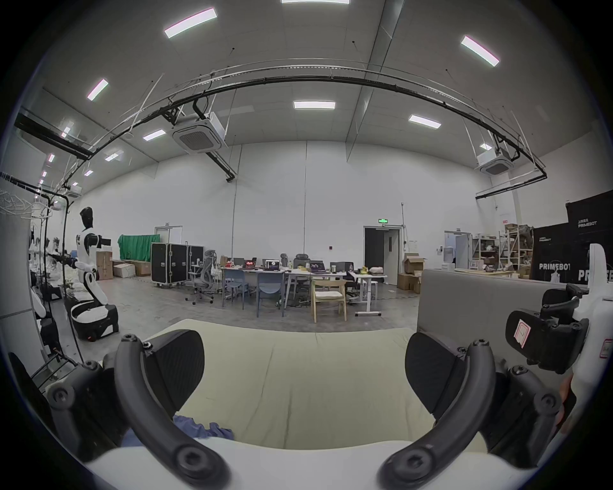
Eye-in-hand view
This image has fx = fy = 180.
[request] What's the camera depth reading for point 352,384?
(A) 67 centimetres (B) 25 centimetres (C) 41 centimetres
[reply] (A) 67 centimetres
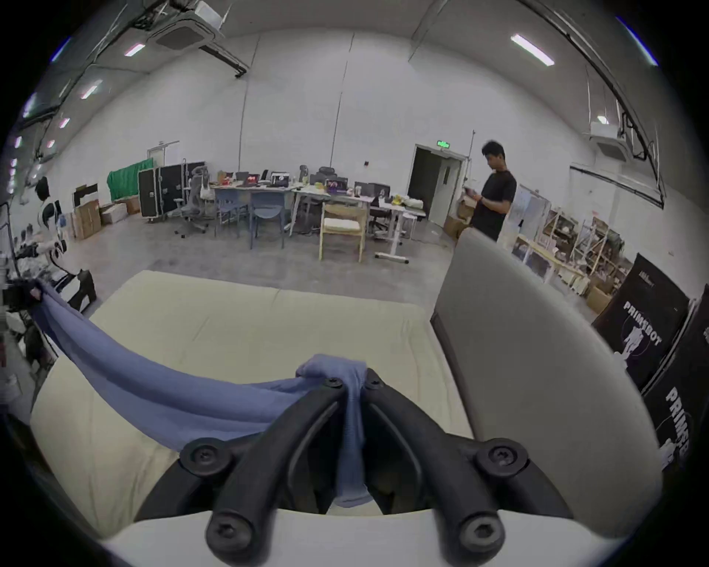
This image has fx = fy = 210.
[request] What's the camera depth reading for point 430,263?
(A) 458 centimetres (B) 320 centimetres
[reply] (B) 320 centimetres
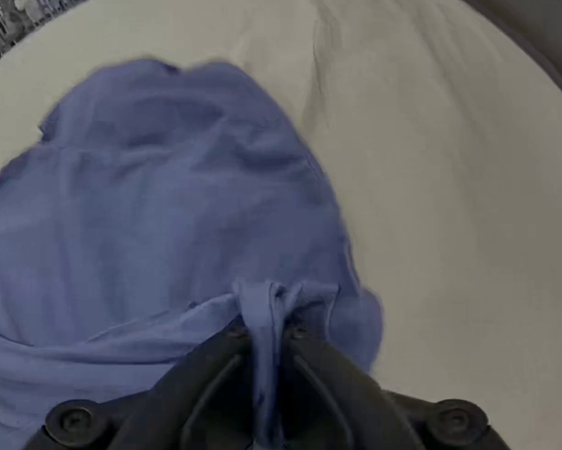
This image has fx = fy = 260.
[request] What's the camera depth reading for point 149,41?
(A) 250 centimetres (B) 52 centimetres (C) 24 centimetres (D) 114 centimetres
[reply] (C) 24 centimetres
